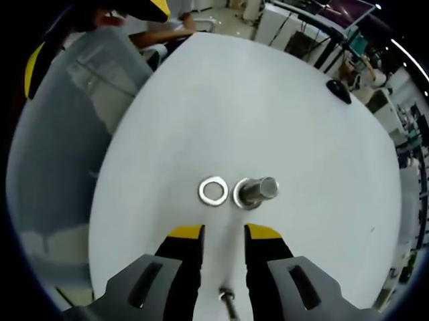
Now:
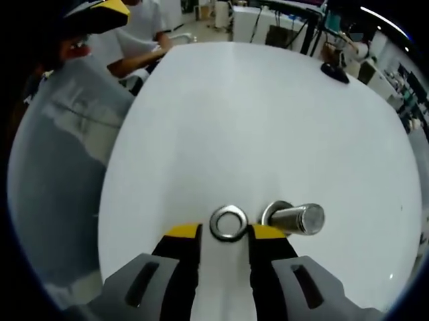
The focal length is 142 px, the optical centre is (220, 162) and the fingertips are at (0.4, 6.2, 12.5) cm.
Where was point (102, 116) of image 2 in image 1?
[115, 79]
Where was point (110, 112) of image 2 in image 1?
[127, 79]
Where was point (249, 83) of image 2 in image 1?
[255, 83]
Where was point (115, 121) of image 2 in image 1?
[130, 88]
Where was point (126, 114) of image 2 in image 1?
[141, 85]
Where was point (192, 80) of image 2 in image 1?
[207, 69]
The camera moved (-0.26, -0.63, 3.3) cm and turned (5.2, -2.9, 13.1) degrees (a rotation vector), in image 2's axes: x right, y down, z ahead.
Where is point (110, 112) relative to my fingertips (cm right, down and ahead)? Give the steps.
Match in image 1: (127, 79)
Lens distortion: too large to triangulate
Estimated depth ≈ 17.5 cm
Right of the camera ≈ -18.4 cm
Down from the camera ≈ -8.6 cm
Offset = (right, down, depth) − fingertips = (-18.4, -8.6, 17.5) − (0.4, 6.2, 12.5) = (-18.8, -14.8, 5.0) cm
Would closing now pinch that exact spot? no
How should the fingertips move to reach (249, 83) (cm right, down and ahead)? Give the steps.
Match in image 1: (255, 83)
Lens distortion: too large to triangulate
Estimated depth ≈ 20.2 cm
Right of the camera ≈ 4.6 cm
Down from the camera ≈ -12.9 cm
Offset = (right, down, depth) − fingertips = (4.6, -12.9, 20.2) − (0.4, 6.2, 12.5) = (4.2, -19.1, 7.7) cm
Would closing now pinch that exact spot? no
